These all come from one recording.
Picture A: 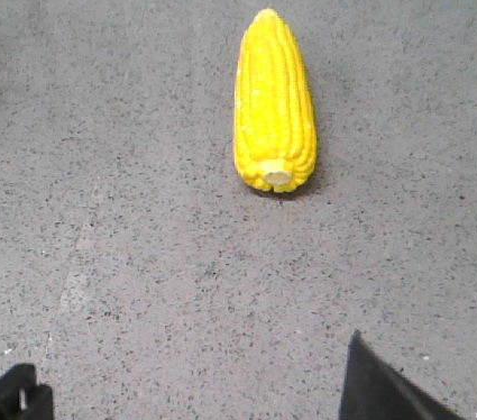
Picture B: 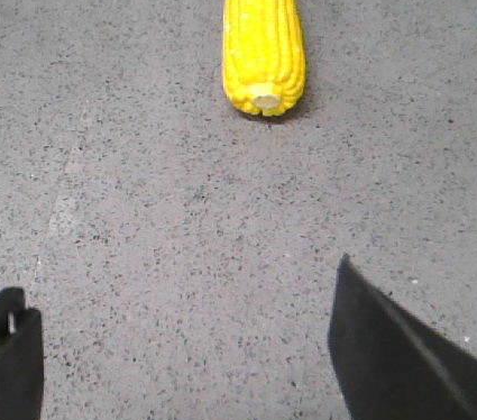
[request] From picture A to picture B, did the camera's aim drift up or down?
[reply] down
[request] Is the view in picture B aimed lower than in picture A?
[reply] yes
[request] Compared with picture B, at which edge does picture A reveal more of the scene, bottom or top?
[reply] top
